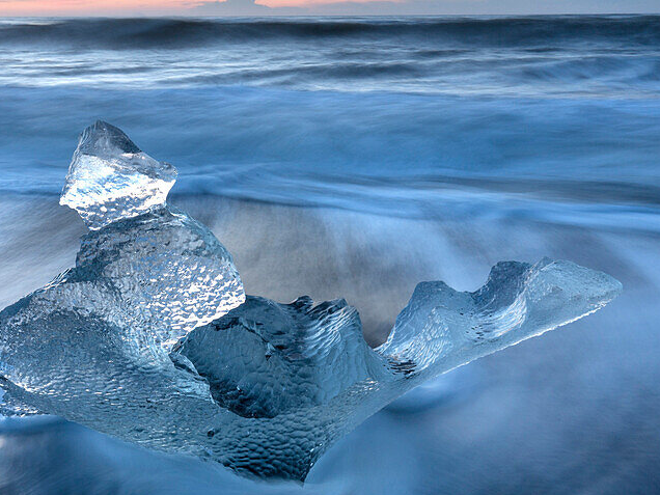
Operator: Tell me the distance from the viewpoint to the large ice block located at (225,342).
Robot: 136 cm
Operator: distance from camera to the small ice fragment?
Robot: 138 cm
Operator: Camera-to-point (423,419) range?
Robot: 168 cm
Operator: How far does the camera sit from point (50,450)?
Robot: 158 cm
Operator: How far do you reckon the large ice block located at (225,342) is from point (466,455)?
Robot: 48 cm
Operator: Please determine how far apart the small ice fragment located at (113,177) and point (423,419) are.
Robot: 70 cm
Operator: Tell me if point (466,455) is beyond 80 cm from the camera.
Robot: Yep
